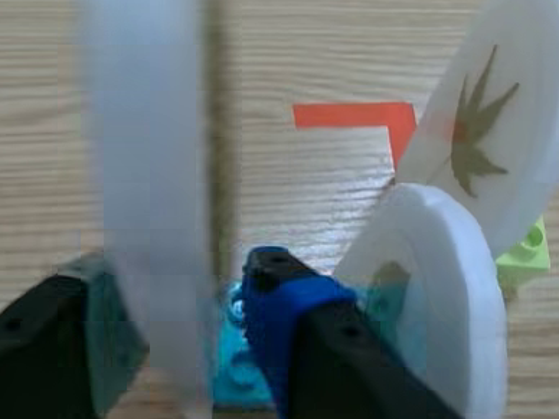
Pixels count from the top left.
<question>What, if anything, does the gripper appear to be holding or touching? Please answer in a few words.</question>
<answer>Possibly a whitish, flat-sided object; contact is unclear.</answer>
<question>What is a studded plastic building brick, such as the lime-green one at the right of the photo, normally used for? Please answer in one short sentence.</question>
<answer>It is normally used for building toy models by joining it to other bricks.</answer>
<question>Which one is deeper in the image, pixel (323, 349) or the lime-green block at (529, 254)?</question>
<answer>The lime-green block at (529, 254).</answer>
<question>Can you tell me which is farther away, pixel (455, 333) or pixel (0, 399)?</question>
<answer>Pixel (455, 333).</answer>
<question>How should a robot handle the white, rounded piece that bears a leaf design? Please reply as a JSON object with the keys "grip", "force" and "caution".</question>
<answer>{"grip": "hold it by its edges", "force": "gentle", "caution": "avoid scraping the leaf design"}</answer>
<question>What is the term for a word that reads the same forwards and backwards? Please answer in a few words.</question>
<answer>A palindrome.</answer>
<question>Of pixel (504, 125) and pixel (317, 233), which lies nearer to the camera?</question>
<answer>Pixel (504, 125).</answer>
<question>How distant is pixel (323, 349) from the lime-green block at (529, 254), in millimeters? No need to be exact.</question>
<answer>104 mm.</answer>
